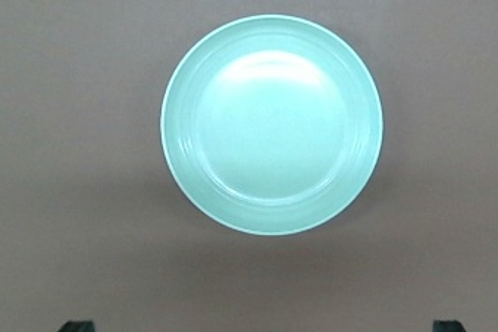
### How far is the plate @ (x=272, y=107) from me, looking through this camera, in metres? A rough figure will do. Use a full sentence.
Relative to the camera, the plate @ (x=272, y=107) sits at a depth of 0.52 metres.

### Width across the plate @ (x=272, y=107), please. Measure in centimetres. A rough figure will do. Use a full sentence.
The real-world width of the plate @ (x=272, y=107) is close to 20 centimetres.

